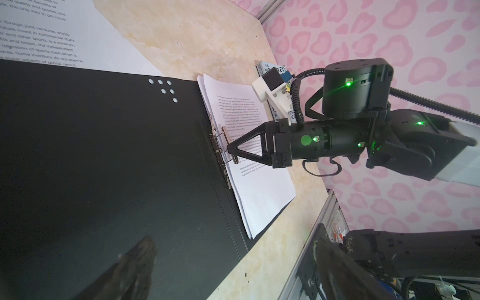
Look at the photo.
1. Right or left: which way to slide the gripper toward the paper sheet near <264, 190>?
Right
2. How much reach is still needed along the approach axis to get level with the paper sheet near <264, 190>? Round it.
9 inches
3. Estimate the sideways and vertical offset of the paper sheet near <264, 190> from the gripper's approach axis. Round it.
Right by 3 inches, then down by 6 inches
